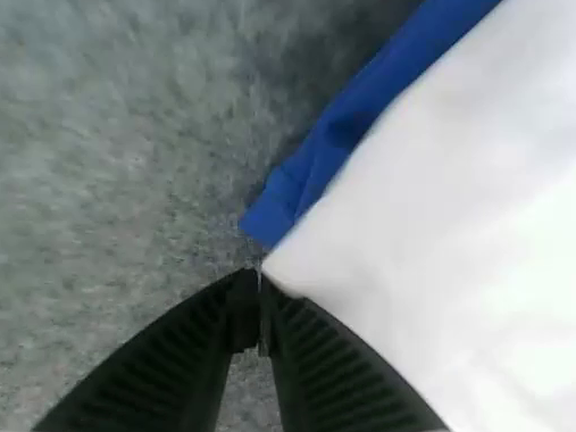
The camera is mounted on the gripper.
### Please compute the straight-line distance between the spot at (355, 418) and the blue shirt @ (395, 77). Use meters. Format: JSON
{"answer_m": 0.086}

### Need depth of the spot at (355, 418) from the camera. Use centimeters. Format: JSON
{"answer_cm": 8.7}

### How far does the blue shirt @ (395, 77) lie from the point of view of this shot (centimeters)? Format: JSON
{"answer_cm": 13.3}

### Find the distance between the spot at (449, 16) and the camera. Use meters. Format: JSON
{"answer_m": 0.127}

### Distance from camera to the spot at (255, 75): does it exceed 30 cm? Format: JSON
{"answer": false}

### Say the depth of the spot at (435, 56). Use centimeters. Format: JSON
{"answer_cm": 13.1}

